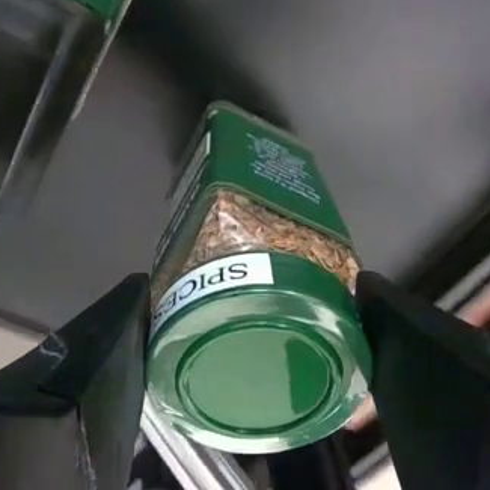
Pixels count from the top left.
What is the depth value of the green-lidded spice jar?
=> 0.087m.
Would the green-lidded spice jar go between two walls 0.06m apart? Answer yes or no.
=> Yes.
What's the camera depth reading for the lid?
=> 0.092m.
